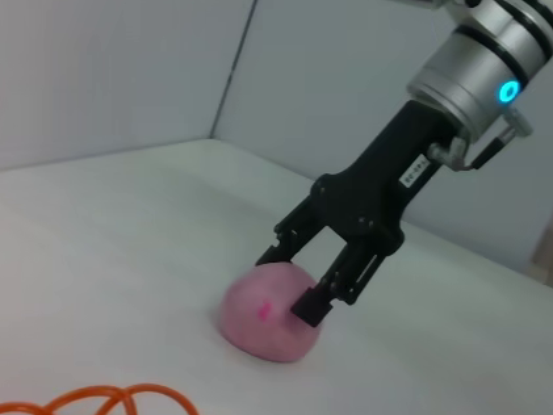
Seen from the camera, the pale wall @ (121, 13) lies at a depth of 67.3 cm.
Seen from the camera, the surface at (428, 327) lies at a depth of 61.8 cm.
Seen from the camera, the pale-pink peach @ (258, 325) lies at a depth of 47.3 cm.
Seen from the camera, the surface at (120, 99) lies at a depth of 72.7 cm.
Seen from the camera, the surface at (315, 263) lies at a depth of 66.5 cm.
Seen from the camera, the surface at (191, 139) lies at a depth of 88.2 cm.
